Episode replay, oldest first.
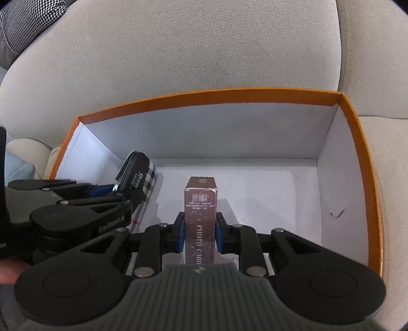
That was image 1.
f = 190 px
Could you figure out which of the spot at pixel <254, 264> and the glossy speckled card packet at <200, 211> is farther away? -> That would be the glossy speckled card packet at <200, 211>.
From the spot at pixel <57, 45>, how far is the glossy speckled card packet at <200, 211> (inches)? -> About 14.5 in.
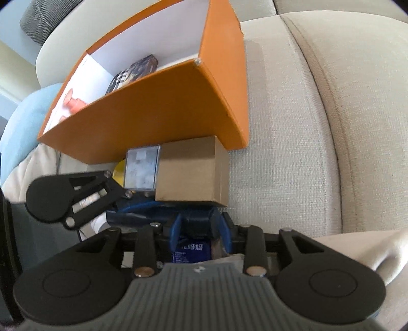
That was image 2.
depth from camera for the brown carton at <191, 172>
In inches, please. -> I'd say 6.3 in.
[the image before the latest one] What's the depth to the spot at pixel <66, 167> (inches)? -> 6.6 in from the camera.
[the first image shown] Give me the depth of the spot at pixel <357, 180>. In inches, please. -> Roughly 4.3 in.
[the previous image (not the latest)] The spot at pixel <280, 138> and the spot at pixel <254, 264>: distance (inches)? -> They're about 5.5 in apart.
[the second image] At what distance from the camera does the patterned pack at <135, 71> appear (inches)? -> Roughly 11.8 in from the viewpoint.
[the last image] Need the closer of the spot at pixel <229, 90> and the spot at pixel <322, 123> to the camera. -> Going with the spot at pixel <229, 90>.
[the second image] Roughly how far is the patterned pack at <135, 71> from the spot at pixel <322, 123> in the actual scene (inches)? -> Somewhere around 12.2 in.
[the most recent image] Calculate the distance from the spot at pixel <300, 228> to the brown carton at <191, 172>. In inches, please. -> ~4.3 in
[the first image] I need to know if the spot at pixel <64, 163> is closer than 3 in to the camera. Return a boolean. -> False
